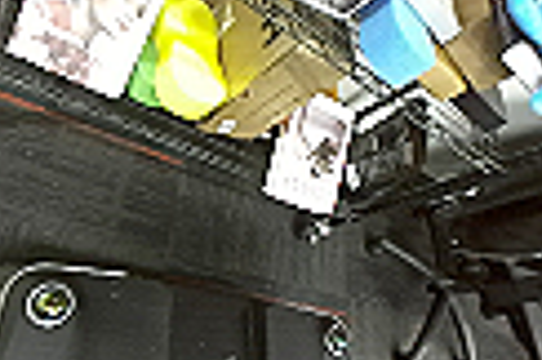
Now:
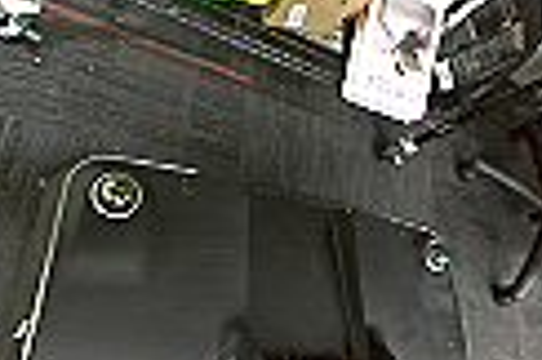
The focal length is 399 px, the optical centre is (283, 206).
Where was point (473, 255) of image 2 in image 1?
[378, 324]
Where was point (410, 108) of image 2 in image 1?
[321, 205]
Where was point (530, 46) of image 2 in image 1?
[418, 163]
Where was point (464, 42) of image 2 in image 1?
[369, 149]
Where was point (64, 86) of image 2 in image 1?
[0, 170]
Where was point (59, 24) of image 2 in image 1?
out of view
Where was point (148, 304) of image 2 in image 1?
out of view
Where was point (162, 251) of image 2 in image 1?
[89, 354]
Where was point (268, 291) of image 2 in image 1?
out of view
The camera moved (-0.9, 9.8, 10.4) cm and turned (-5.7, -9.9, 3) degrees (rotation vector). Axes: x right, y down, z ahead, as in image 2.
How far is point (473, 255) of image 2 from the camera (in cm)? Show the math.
Same point in image 1: (378, 324)
Lens distortion: small
Corrected for the turn = (378, 324) rotated by (5.7, 9.9, -3) degrees = (457, 280)
Shift in y = 280 - 255 = 25 px
Pixels from centre = 280 - 206 = 74 px
Depth = (focal length * move down - pixels from centre * move ahead) / shift = (399 * 9.8 - 74 * 10.4) / 25 = (3910.2 - 769.6) / 25 = 3140.6 / 25 = 125.6 cm
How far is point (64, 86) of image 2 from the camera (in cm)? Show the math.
Same point in image 1: (0, 170)
Lens distortion: small
Corrected for the turn = (0, 170) rotated by (5.7, 9.9, -3) degrees = (88, 147)
Shift in y = 147 - 86 = 61 px
Pixels from centre = 147 - 206 = -59 px
Depth = (focal length * move down - pixels from centre * move ahead) / shift = (399 * 9.8 - (-59) * 10.4) / 61 = (3910.2 - (-613.6)) / 61 = 4523.8 / 61 = 74.2 cm
